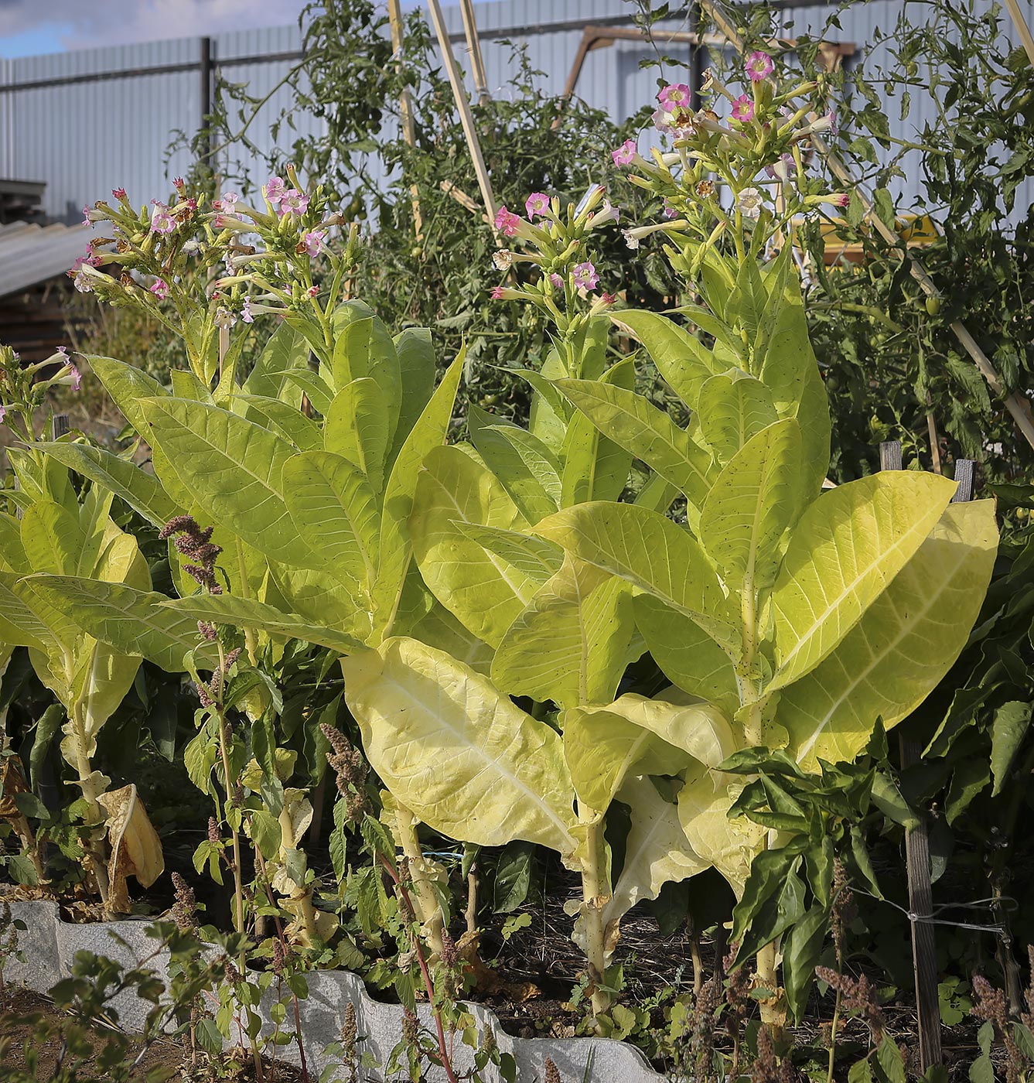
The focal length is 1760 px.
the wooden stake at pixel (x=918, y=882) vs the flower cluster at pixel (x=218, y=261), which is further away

the flower cluster

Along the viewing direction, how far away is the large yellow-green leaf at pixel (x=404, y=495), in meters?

2.098 m

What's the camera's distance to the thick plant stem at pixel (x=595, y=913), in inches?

81.0 in

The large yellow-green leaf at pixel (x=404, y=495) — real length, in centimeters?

35.3 cm

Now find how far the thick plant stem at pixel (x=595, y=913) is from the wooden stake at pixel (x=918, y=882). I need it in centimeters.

37.4 cm

